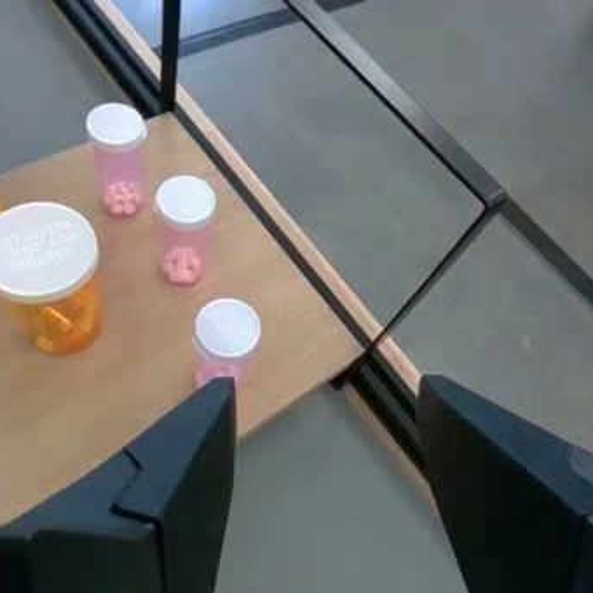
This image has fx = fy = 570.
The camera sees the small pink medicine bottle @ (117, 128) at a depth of 0.27 meters.
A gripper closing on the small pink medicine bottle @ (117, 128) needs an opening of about 0.02 meters.
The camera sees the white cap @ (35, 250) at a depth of 0.22 meters.
